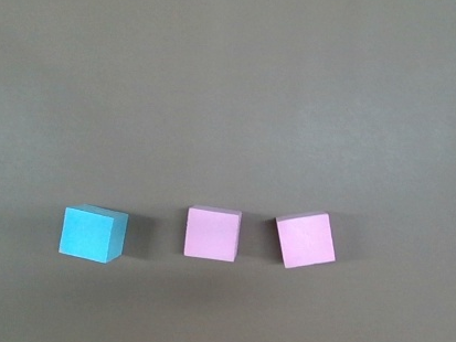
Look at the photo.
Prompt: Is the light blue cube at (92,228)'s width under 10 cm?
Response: yes

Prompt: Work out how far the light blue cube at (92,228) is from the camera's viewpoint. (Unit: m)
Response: 0.52 m

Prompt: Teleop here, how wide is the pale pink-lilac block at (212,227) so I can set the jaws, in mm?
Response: 62 mm

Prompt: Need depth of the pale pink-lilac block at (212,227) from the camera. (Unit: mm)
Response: 523 mm

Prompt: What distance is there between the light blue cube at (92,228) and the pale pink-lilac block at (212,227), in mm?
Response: 148 mm

